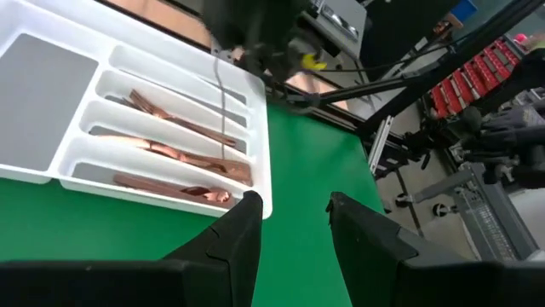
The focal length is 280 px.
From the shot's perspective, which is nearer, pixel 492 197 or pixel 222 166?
pixel 222 166

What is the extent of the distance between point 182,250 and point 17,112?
0.392 meters

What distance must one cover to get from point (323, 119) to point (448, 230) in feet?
7.045

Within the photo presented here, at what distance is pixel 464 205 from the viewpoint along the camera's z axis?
1.798 metres

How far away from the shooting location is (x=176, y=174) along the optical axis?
1.269ft

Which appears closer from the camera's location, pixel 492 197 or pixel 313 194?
pixel 313 194

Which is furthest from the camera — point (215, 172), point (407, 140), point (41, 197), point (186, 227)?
point (407, 140)

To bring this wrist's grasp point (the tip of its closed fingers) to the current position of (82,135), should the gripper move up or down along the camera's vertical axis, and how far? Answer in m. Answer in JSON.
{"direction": "up", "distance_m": 0.043}

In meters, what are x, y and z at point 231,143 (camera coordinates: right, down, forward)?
(-0.076, -0.022, 0.481)

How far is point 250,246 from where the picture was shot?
0.075 m

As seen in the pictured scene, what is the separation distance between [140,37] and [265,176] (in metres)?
0.317

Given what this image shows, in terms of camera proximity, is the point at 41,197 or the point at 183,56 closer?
the point at 41,197

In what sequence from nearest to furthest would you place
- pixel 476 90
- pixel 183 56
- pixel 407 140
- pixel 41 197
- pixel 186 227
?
pixel 41 197
pixel 186 227
pixel 183 56
pixel 407 140
pixel 476 90

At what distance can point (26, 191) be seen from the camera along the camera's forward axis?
29.2cm

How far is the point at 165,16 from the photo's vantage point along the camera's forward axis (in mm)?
564

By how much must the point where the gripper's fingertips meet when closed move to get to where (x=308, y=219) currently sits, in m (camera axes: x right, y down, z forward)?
(0.051, 0.095, 0.392)

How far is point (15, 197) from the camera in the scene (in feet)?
0.933

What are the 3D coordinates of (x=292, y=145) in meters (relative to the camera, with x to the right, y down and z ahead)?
(0.037, -0.023, 0.583)

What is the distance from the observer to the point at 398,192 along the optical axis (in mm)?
2248

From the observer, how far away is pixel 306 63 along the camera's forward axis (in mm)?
369

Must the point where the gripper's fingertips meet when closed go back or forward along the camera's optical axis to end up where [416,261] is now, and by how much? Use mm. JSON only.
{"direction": "back", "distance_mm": 52}

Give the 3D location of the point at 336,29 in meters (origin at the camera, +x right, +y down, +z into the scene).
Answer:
(0.204, -0.417, 0.903)

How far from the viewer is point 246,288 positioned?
0.073m

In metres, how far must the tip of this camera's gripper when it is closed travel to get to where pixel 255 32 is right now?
0.234

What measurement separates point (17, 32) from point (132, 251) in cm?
33.6

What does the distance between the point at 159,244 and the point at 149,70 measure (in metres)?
0.281

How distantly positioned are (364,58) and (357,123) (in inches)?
107.22
